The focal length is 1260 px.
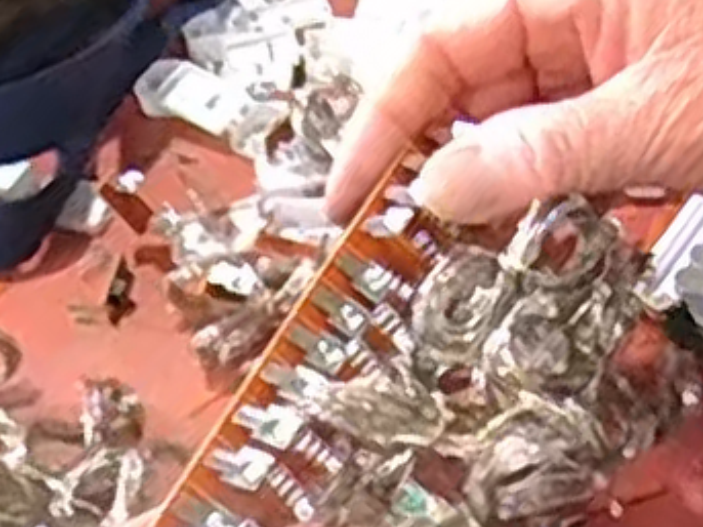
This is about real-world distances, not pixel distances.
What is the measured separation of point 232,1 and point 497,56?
24.6cm

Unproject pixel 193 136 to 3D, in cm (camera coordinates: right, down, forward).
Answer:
(-5.4, -4.5, 44.8)

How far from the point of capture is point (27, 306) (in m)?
0.408

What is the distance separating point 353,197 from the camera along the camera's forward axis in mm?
279

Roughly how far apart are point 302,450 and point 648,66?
0.106 m

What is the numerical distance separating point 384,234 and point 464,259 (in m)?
0.018

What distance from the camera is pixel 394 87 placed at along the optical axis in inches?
11.04

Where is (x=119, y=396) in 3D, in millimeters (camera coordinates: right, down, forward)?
(-64, 37, 372)

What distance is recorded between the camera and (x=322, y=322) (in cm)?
25.7

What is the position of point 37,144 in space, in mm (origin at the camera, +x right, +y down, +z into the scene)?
(-97, -38, 414)

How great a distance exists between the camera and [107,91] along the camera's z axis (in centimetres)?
43.8

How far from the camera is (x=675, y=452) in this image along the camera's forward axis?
1.146 feet

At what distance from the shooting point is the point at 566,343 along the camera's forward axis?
250 millimetres

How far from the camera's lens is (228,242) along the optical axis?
41.1 cm

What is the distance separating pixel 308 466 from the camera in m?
0.240
